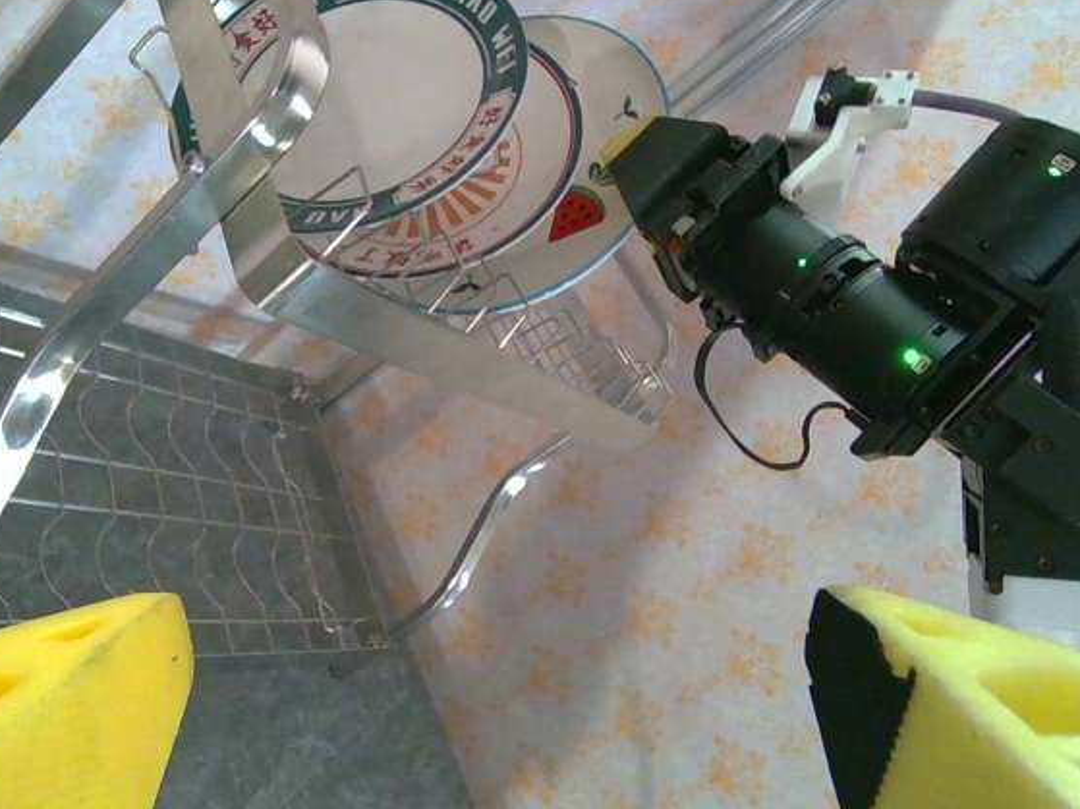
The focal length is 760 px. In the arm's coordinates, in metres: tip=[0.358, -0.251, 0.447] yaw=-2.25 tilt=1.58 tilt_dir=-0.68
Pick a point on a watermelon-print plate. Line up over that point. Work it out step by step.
Watermelon-print plate: at (619, 83)
Going straight down, the gripper lands: below the picture
Gap right in the picture ≈ 0.029 m
Gap up in the picture ≈ 0.389 m
Picture right, in the arm's axes = (cos(yaw), sin(yaw)) = (cos(-2.25), sin(-2.25)) = (-0.628, -0.778)
Picture up, in the arm's axes = (-sin(yaw), cos(yaw)) = (0.778, -0.628)
Move = gap right · picture right + gap up · picture up = 0.029 · (-0.628, -0.778) + 0.389 · (0.778, -0.628) = (0.284, -0.267) m
Target = tip + move = (0.358, -0.251) + (0.284, -0.267) = (0.642, -0.518) m
Length of the move = √(0.284² + (-0.267)²) = 0.390 m
Lined up before the move (within 0.02 m)? 0.390 ≥ 0.02, so no
